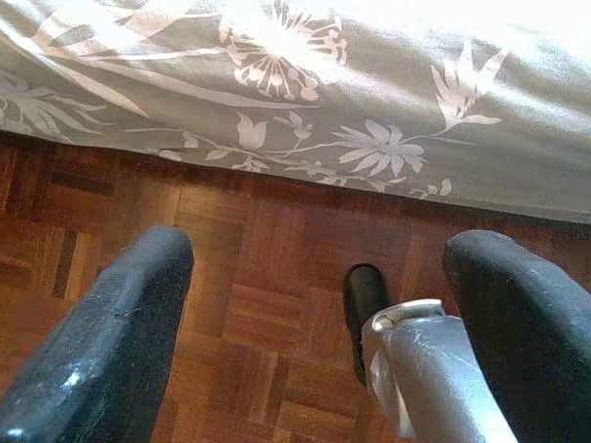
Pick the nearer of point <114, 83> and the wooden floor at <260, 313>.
Point <114, 83>.
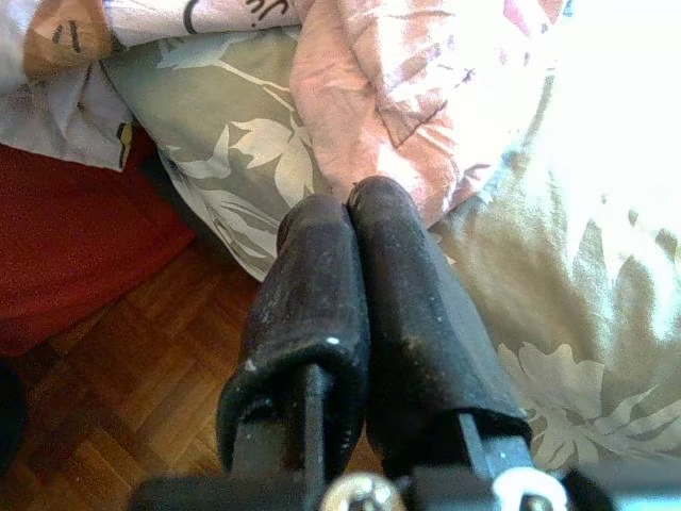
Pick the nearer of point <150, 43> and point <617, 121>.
Point <617, 121>.
